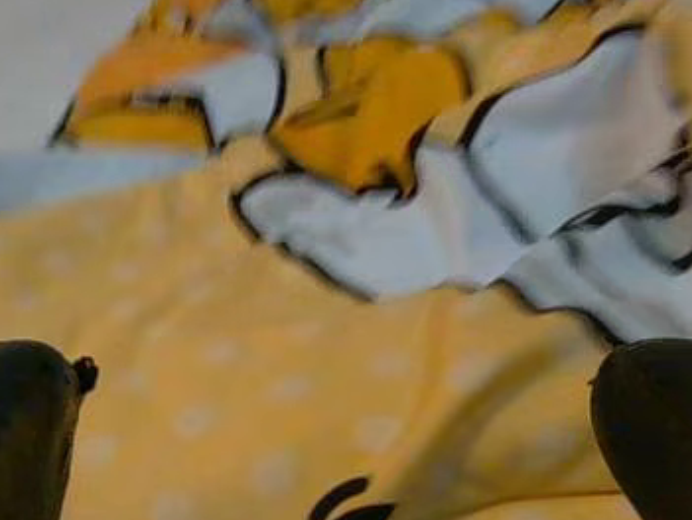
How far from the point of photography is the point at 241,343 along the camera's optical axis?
9.53 inches

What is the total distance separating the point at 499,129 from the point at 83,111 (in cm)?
26.5

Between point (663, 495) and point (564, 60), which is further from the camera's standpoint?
point (564, 60)

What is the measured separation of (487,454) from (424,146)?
175 mm

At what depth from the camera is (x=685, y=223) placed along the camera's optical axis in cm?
26.6

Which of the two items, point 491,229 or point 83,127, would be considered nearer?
point 491,229

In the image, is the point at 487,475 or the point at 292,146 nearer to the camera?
the point at 487,475

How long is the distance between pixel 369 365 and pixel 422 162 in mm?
134

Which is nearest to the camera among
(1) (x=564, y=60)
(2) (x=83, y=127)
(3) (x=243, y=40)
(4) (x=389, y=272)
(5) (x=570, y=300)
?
(5) (x=570, y=300)

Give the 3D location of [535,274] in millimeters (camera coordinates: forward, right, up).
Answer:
(234, 54, -5)

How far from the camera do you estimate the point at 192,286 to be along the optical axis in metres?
0.287

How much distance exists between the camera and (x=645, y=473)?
0.095 metres

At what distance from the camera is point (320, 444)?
0.625 ft

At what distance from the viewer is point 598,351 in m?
0.197

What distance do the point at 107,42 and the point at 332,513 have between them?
55.2 cm

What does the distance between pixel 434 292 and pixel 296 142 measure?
162 mm

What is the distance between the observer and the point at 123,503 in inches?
7.44

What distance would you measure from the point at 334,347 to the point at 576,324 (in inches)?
2.60

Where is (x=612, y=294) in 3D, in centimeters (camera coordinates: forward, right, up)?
(23.2, 7.5, -1.0)

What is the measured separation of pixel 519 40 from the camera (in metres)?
0.400

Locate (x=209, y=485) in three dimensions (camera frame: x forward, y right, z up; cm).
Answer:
(18.6, -3.2, -5.4)

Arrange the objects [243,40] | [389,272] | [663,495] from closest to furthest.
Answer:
[663,495]
[389,272]
[243,40]

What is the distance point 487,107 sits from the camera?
33.9 centimetres
